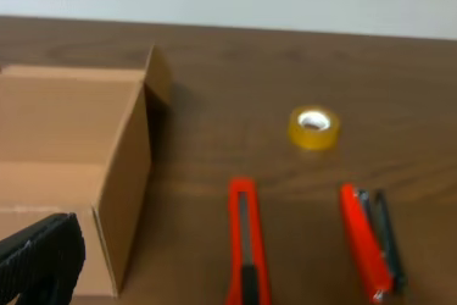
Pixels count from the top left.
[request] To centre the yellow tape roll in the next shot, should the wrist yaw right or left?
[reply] right
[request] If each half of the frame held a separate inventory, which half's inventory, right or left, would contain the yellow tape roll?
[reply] right
